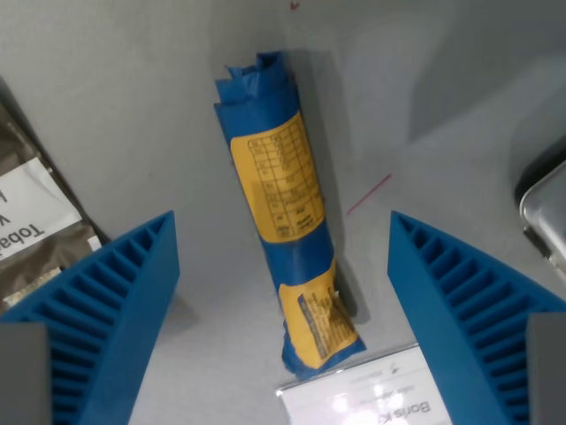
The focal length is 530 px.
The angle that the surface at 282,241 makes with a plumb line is 68°.
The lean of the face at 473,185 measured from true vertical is 90°.
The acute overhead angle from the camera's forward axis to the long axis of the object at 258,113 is 18°.
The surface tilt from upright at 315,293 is 74°.
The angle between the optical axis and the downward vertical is 22°.
